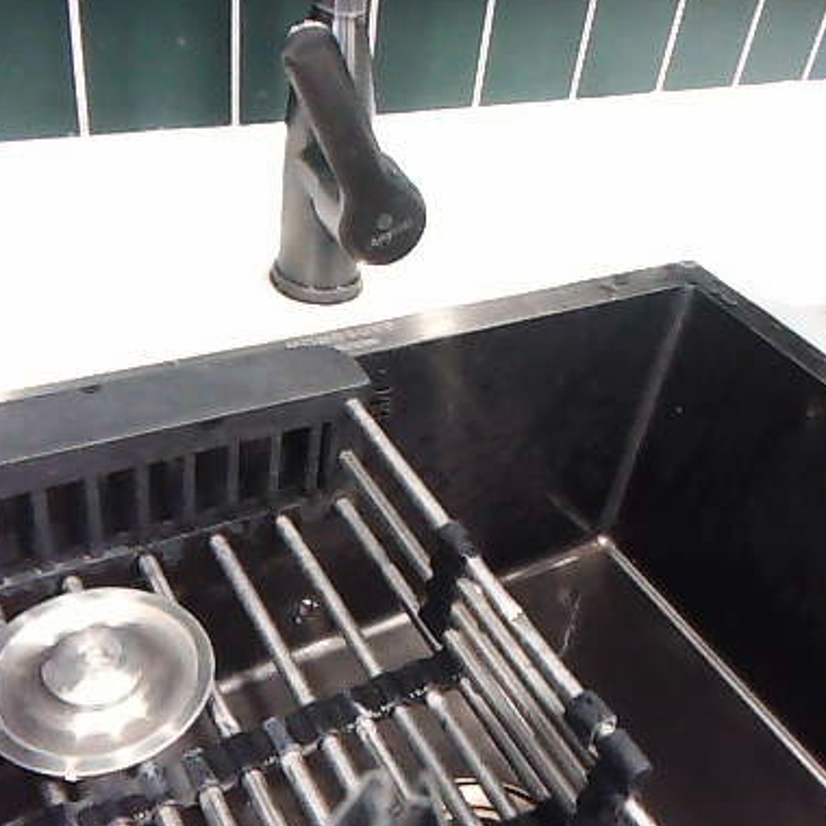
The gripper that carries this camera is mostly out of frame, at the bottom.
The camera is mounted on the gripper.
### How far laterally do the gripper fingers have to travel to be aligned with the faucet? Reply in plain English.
With respect to the gripper tips, the lateral displacement of the faucet is 5.5 centimeters to the left.

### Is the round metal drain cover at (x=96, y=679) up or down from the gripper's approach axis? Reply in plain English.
In the end effector's frame, pointing straight at the round metal drain cover at (x=96, y=679) requires the gripper to move down.

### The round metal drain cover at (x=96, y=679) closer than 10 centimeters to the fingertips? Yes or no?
No.

